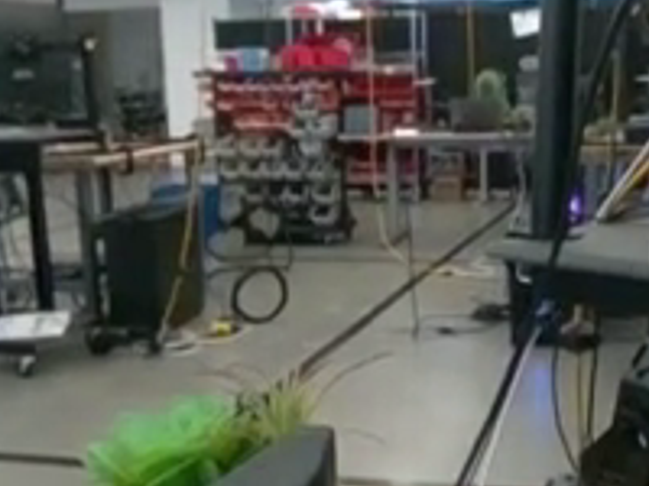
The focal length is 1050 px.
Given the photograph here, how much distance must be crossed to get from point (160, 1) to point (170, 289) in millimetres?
1826

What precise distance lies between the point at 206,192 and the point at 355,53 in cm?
116.0

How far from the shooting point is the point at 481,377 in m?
4.238

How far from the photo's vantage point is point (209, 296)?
5587 mm

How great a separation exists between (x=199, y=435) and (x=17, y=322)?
14.784ft

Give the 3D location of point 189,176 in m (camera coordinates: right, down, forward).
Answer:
(-0.684, -0.343, 5.622)

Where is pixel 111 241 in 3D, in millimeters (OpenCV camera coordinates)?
(-951, -3, 4923)

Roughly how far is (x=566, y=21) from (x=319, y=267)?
497.7 centimetres

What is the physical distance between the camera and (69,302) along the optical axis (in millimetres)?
5236

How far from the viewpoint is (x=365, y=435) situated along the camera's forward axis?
142.72 inches

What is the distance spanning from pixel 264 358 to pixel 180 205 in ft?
3.248

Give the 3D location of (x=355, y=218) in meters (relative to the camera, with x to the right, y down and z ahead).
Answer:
(0.204, -0.143, 6.404)

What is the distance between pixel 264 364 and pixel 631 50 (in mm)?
3997

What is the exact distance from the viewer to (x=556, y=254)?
1.185m

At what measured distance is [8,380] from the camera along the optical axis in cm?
449.3

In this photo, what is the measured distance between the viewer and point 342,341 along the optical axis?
4.828m

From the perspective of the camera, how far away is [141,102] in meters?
5.934

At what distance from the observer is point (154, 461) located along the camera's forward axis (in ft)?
1.853
